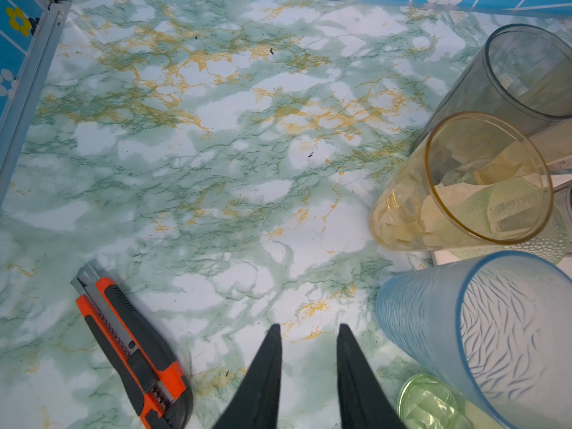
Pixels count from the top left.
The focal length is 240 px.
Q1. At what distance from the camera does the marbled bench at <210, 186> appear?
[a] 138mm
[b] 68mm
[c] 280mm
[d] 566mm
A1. c

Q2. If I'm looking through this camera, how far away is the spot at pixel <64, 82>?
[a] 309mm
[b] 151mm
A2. a

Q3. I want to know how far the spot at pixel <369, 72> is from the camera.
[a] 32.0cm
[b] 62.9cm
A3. a

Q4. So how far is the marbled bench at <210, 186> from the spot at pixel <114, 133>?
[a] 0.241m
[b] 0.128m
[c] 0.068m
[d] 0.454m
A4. b

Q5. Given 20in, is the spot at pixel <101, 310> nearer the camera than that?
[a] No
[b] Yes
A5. b

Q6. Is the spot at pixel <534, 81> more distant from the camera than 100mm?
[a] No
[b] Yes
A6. b

